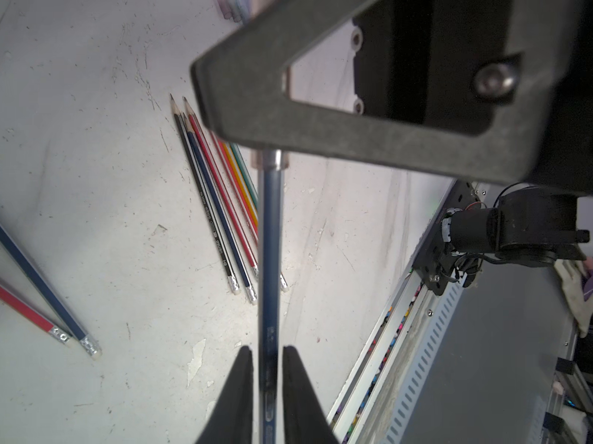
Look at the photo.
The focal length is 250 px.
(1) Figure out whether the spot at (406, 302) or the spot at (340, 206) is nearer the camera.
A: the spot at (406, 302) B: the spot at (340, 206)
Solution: B
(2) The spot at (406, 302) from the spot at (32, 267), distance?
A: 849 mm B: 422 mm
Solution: B
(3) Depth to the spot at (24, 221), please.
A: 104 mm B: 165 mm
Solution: B
